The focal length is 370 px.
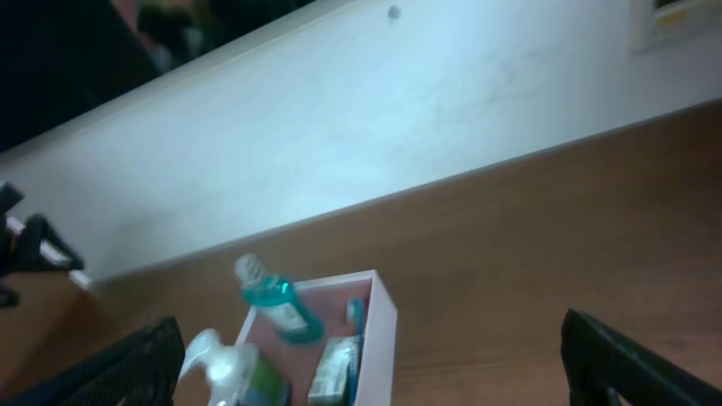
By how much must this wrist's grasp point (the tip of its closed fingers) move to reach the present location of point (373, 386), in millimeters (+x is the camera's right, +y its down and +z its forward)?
(18, 168, 307)

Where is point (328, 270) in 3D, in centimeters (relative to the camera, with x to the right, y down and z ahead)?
(-5.3, 12.6, 67.5)

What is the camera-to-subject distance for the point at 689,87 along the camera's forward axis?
0.615m

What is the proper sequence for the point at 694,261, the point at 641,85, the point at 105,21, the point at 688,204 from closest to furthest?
the point at 694,261 < the point at 688,204 < the point at 641,85 < the point at 105,21

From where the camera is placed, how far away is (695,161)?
0.537 metres

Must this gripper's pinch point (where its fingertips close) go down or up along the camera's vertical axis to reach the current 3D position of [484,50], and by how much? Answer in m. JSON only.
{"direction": "up", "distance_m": 0.287}

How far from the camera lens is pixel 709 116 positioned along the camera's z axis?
1.968 feet

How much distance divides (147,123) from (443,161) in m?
0.603

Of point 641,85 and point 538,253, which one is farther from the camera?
point 641,85

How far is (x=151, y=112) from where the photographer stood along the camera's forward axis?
72.0cm

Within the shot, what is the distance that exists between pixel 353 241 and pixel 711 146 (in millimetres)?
591

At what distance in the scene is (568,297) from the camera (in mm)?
453

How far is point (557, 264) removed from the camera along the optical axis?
49.5 centimetres

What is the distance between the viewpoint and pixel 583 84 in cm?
62.6

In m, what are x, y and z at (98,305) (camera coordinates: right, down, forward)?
(-0.660, 0.263, 0.923)

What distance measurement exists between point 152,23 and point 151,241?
530 millimetres

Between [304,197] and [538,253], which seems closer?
[538,253]

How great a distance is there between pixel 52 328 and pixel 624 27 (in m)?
1.386

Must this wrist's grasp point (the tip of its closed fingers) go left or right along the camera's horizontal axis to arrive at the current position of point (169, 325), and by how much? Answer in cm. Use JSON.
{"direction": "left", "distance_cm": 4.6}

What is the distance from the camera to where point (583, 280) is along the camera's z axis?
46.2cm

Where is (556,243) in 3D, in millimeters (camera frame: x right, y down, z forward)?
(286, 59, 524)

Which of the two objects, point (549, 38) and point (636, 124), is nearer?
point (549, 38)

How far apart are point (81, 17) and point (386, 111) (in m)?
0.583

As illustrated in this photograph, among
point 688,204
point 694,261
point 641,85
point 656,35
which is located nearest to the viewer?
point 694,261

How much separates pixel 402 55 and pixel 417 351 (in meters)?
0.468

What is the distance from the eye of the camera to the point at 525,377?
1.314ft

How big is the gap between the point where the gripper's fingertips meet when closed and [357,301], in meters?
0.435
